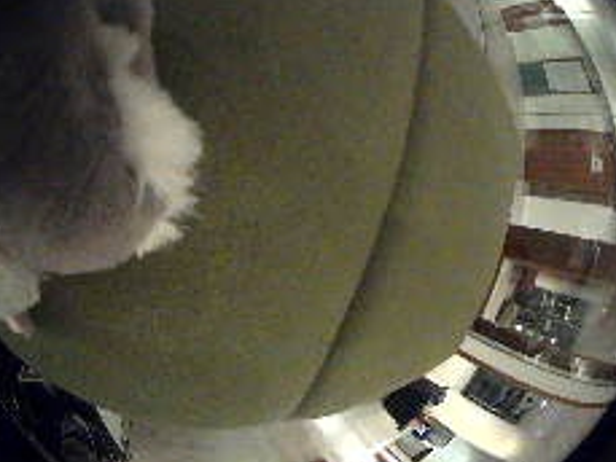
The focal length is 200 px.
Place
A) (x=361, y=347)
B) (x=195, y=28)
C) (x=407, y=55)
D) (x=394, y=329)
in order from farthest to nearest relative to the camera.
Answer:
(x=394, y=329), (x=361, y=347), (x=407, y=55), (x=195, y=28)

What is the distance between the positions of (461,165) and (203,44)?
11.94 inches

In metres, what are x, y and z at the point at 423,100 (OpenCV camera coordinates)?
(0.120, -0.129, 0.161)

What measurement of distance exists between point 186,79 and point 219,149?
4.5cm

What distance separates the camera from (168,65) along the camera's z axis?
0.237 ft

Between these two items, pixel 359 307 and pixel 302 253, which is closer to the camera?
pixel 302 253

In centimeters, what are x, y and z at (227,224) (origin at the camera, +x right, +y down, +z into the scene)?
(-4.7, -0.3, 11.4)

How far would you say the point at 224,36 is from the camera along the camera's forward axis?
0.259 feet

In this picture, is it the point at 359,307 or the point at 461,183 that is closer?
the point at 359,307

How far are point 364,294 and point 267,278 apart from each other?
0.10 meters

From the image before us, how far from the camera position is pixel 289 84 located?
106mm

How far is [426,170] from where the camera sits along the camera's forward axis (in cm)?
18.2

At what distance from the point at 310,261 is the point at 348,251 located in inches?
1.32

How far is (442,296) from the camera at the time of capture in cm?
27.5

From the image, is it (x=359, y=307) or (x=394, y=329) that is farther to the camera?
(x=394, y=329)

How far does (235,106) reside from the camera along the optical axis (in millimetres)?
97

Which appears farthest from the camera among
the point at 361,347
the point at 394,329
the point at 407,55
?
the point at 394,329

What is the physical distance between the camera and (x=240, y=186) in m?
0.11

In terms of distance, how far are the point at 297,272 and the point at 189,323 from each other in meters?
0.08

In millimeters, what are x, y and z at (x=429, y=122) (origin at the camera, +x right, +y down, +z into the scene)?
(127, -108, 170)

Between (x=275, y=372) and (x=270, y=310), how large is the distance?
7.4 cm

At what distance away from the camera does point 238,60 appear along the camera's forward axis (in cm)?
8.8

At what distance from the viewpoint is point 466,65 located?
0.20 m
